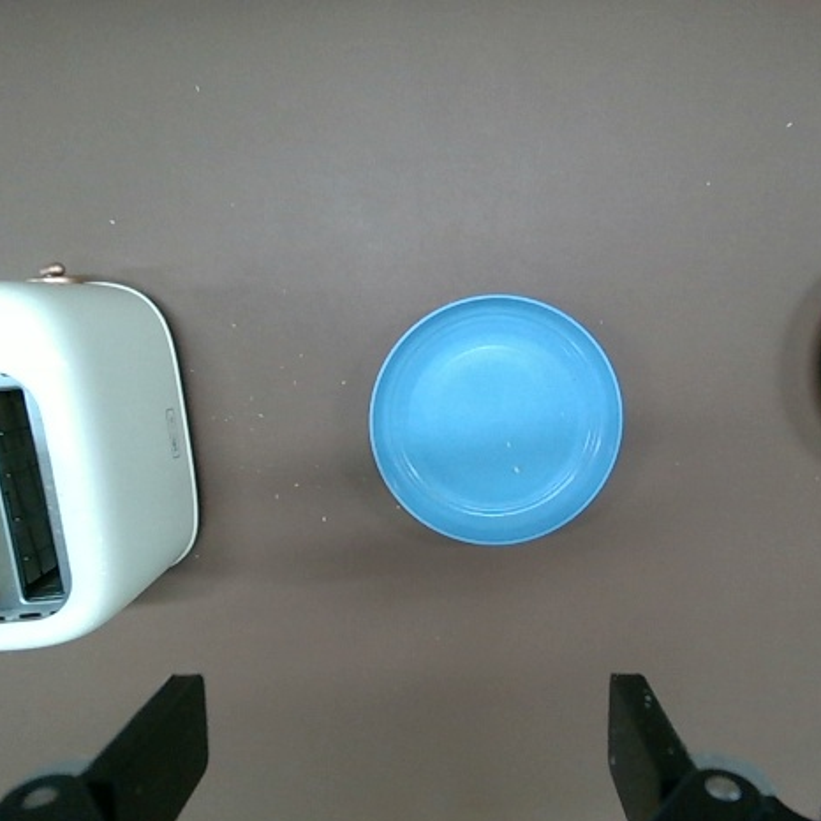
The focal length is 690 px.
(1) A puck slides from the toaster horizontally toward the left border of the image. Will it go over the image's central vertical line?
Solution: no
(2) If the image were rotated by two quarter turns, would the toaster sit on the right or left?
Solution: right
